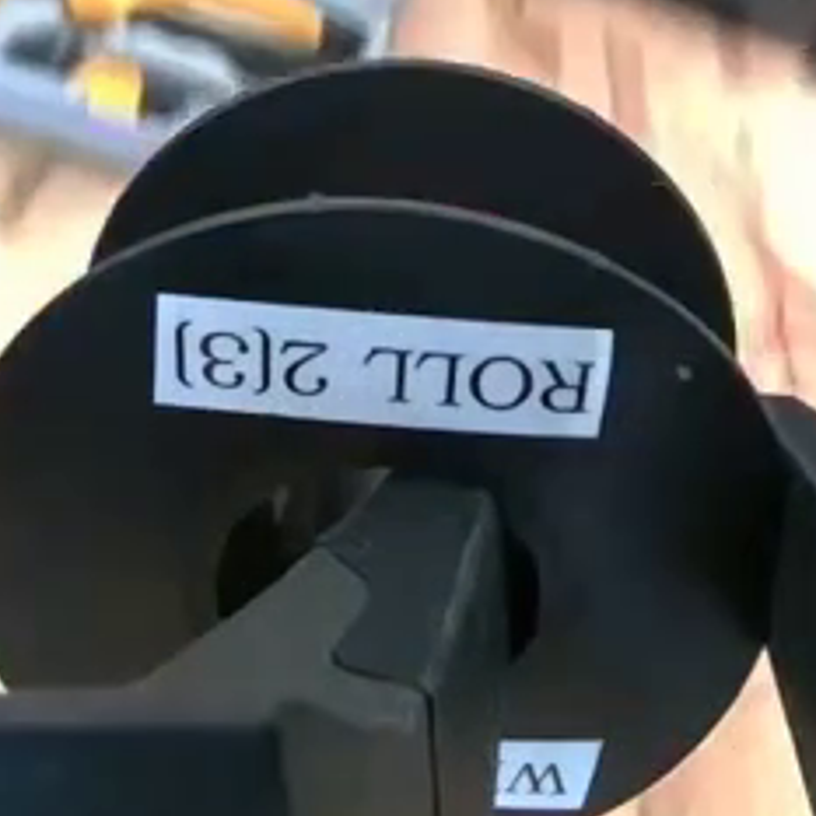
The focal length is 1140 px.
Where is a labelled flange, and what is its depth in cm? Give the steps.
Pixel: (411, 131)
Endpoints: (162, 147), (697, 218)
Size in the image = √((697 − 162)² + (218 − 147)²) = 540 px
Physical size ≈ 5.1 cm
Distance from the camera = focal length × physical size ÷ size in the image = 1140 × 5.1 ÷ 540 = 10.8 cm
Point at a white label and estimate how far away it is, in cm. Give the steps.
Pixel: (253, 358)
Endpoints: (158, 350), (608, 388)
Size in the image = √((608 − 158)² + (388 − 350)²) = 452 px
Physical size ≈ 3.4 cm
Distance from the camera = focal length × physical size ÷ size in the image = 1140 × 3.4 ÷ 452 = 8.6 cm
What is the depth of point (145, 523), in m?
0.091
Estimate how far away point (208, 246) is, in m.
0.083
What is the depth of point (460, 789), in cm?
7.1
